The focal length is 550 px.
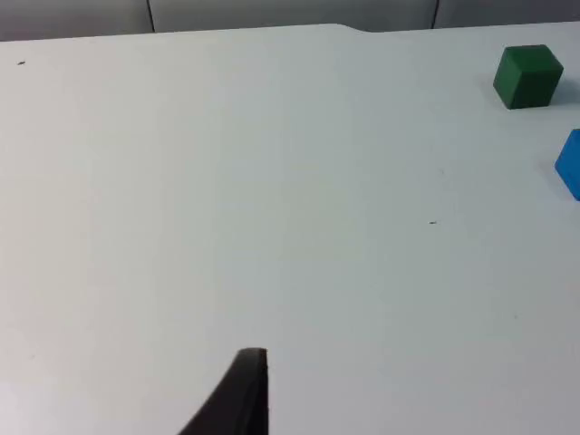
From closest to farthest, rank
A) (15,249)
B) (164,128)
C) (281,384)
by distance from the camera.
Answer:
(281,384) → (15,249) → (164,128)

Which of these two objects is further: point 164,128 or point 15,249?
point 164,128

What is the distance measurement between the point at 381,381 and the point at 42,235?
329 mm

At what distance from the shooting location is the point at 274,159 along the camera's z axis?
0.582m

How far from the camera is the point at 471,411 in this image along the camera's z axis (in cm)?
40.6

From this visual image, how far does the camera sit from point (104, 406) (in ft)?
1.334

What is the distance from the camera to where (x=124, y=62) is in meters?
0.698

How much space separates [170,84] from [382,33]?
29.1cm

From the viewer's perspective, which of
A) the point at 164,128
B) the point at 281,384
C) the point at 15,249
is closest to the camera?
the point at 281,384

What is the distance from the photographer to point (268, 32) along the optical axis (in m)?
0.749

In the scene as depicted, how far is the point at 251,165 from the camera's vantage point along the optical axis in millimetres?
577

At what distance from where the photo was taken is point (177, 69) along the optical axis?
0.690 m

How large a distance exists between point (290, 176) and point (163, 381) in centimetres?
24.2

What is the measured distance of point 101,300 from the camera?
0.467 metres

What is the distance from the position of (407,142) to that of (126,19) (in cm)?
44.9

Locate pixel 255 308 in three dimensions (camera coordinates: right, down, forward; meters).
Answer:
(-0.032, 0.067, 0.462)

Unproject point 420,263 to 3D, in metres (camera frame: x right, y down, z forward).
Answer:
(0.112, 0.032, 0.493)

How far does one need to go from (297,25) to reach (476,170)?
1.110ft

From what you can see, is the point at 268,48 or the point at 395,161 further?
the point at 268,48

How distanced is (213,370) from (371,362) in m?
0.121

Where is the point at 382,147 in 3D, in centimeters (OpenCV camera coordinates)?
(9.6, -8.6, 59.6)

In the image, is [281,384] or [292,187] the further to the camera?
[292,187]

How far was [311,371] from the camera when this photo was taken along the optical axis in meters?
0.425
